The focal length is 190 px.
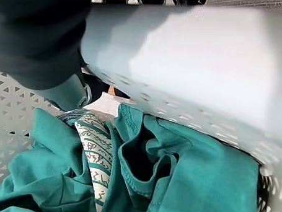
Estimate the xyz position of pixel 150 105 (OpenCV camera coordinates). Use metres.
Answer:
(0.005, -0.001, 0.097)

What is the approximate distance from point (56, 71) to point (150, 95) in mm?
35

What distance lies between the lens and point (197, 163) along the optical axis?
10.9cm

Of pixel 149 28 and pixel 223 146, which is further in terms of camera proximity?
pixel 223 146

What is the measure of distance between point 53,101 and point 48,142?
0.103 m

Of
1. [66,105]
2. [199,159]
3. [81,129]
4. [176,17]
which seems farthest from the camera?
[81,129]

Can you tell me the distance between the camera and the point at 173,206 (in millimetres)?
97

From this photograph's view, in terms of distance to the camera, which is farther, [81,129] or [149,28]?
[81,129]

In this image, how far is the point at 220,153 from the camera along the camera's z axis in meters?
0.106

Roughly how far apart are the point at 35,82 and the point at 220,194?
9.6 cm

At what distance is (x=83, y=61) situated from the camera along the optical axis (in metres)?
0.073

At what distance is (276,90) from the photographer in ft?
0.143

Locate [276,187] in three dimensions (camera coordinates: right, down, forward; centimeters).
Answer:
(5.6, 3.4, 8.4)

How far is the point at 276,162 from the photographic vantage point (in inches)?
2.82

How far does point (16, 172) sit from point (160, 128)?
13.2 cm

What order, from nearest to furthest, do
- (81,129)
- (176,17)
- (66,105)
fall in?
(176,17)
(66,105)
(81,129)

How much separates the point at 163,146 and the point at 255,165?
0.053 meters

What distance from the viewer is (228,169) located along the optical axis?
102 millimetres

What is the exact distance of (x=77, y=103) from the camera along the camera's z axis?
0.295ft

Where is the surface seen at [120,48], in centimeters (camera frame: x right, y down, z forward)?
(-0.7, -1.8, 6.1)

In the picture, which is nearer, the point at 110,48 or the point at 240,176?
the point at 110,48

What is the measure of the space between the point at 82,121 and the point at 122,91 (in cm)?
8.8

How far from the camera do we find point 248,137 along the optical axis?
0.064 meters
